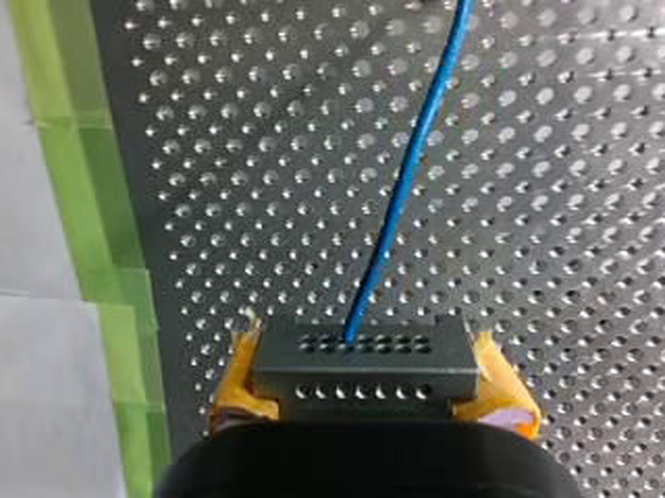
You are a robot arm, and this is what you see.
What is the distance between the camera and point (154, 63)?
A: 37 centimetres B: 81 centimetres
A
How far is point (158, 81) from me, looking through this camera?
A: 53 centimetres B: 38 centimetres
B
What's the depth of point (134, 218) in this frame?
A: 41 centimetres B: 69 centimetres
A
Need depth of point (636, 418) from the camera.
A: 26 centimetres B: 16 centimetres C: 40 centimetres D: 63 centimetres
C
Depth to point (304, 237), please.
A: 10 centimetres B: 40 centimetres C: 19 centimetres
B
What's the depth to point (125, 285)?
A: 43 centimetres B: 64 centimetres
A
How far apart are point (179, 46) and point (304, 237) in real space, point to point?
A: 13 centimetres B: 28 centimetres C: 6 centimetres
A
